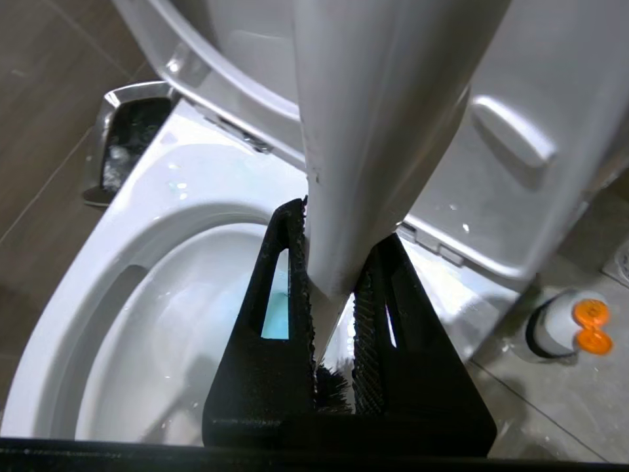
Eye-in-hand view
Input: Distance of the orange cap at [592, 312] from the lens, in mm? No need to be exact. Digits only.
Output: 451
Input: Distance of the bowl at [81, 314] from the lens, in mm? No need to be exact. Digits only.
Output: 455
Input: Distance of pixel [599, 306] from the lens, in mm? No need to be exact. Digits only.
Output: 452
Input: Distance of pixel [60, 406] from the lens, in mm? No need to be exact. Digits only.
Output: 450
